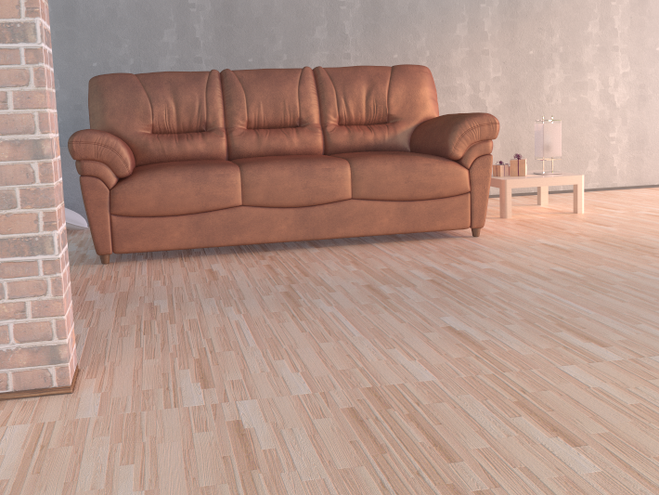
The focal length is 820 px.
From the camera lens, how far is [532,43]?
6.10 metres

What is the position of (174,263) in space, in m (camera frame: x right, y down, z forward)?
(-0.75, 0.08, 3.96)

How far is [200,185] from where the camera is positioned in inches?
157

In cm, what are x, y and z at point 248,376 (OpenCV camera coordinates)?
(-22, 34, 221)

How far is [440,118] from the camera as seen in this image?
4689mm

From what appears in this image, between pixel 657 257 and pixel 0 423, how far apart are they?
2816 millimetres

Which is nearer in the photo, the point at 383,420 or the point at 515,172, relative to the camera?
the point at 383,420

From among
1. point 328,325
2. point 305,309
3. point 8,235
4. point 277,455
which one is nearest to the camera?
point 277,455

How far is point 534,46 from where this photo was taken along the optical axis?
6.11m

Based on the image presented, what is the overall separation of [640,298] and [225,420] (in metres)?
1.68

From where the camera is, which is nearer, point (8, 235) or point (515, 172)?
point (8, 235)

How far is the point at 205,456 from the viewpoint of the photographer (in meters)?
1.71

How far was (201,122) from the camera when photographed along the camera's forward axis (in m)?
4.66

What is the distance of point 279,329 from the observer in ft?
8.80

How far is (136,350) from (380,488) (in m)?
1.18

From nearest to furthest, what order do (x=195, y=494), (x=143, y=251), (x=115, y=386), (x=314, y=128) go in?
(x=195, y=494), (x=115, y=386), (x=143, y=251), (x=314, y=128)

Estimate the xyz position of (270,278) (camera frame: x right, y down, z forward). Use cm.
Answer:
(-25, 13, 351)

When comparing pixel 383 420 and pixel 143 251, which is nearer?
pixel 383 420

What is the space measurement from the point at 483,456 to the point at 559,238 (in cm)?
277

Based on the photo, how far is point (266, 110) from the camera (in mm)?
4718

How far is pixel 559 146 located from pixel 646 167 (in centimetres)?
159

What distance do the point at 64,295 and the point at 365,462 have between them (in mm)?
934

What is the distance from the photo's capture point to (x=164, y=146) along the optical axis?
14.8ft
